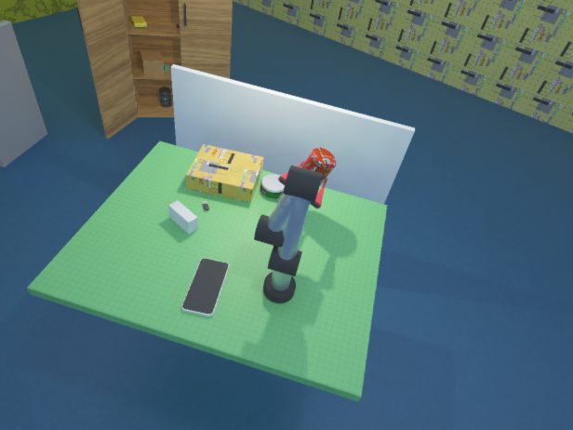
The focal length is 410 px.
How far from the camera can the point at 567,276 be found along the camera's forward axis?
2.056 metres

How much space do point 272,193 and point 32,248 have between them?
1.172 m

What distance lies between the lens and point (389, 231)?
2.113 meters

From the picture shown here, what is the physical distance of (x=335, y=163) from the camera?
1.121 meters

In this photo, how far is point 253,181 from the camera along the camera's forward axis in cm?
123.1

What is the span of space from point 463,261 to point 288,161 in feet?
3.679

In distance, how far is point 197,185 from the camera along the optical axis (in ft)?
4.051

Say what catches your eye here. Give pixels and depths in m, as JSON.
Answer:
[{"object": "box", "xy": [225, 173], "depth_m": 1.241}, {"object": "phone", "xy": [206, 287], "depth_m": 1.005}, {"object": "can", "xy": [272, 186], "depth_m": 1.260}, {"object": "block", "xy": [183, 217], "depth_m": 1.102}]

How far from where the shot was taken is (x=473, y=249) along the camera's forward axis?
6.894 feet

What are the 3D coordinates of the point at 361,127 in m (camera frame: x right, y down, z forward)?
(0.241, -0.283, 1.314)

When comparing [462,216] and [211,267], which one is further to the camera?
[462,216]

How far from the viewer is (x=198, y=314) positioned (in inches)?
37.68

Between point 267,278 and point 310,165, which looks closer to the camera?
point 267,278

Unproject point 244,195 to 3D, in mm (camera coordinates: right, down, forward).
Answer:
(-128, -58, 1231)

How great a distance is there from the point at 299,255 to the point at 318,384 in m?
0.284

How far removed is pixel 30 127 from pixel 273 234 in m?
1.884

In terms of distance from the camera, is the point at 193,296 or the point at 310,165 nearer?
the point at 193,296

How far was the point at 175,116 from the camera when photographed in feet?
4.870
